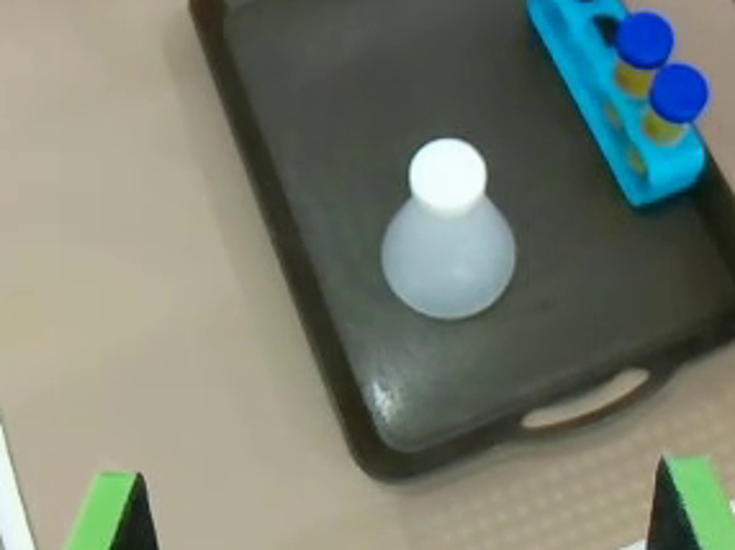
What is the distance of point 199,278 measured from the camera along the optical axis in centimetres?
61.6

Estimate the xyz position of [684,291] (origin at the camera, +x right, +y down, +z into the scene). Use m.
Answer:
(0.205, 0.012, 0.581)

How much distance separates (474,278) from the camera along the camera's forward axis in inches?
21.49

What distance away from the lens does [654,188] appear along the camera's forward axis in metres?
0.563

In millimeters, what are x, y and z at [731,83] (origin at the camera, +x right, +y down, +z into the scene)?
(261, -136, 627)

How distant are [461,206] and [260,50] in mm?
266

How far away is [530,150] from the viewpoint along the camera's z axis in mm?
620

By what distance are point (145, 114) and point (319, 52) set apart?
134 millimetres

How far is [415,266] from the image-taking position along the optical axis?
0.544 metres

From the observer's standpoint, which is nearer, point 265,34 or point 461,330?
point 461,330

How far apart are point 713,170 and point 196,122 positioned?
356 millimetres

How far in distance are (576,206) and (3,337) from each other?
1.311 ft

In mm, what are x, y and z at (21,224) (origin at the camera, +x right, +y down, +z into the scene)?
(-248, -34, 640)

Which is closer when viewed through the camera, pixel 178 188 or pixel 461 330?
pixel 461 330

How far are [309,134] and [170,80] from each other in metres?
0.118

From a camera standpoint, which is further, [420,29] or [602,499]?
[420,29]

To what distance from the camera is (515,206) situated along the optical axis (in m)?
0.608

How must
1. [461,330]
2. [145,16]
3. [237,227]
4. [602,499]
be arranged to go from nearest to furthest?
[602,499] → [461,330] → [237,227] → [145,16]

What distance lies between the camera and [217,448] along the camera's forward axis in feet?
1.904

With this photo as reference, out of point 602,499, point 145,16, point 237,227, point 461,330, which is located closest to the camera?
point 602,499

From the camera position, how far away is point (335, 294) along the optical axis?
600 millimetres

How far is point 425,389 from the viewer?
0.577 m

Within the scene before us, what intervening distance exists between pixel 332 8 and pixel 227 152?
134mm
